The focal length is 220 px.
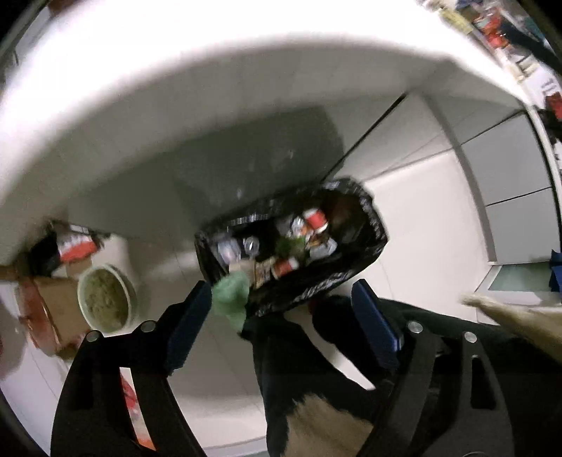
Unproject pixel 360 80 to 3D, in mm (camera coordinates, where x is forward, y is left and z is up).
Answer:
(99, -46, 86)

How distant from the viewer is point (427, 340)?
59mm

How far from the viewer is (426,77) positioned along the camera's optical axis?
0.103m

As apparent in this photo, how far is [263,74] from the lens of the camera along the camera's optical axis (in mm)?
73

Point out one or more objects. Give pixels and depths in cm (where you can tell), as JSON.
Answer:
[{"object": "crumpled green wrapper", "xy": [231, 295]}, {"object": "white desk", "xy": [175, 116], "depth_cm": 7.5}, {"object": "black plastic trash bag", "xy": [335, 270]}]

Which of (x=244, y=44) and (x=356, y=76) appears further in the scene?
(x=356, y=76)

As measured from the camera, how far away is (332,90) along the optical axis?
103 mm

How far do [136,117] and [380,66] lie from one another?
4.88 inches

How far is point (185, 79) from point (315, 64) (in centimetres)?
5.7

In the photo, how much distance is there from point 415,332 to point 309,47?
119mm

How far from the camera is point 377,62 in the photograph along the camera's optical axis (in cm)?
8.2

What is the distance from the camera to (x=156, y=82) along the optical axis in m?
0.052

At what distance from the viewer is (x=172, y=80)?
0.055 metres

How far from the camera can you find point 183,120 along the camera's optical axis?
81mm

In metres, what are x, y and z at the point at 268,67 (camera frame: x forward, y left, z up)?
(0.070, 0.006, 0.065)

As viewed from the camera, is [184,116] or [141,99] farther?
[184,116]
